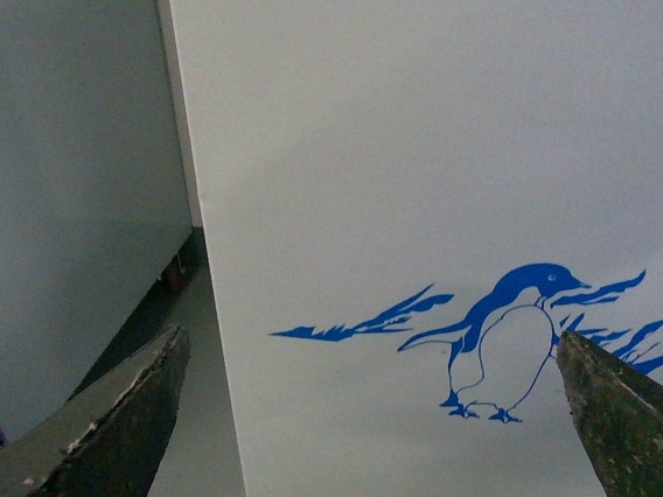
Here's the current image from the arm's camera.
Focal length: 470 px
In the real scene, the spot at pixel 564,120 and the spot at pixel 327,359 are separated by 20.1 centimetres, point to point.
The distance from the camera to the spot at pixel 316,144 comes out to 23.5 centimetres.
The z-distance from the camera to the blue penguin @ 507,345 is 28.4 centimetres.
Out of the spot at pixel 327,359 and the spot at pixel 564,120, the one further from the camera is the spot at pixel 327,359.
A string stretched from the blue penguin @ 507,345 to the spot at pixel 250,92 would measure 20.8 centimetres.
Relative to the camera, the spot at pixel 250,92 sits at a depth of 22.6 centimetres.
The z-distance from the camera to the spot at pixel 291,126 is 23.2 centimetres.
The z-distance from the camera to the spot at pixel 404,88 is 21.6 centimetres.
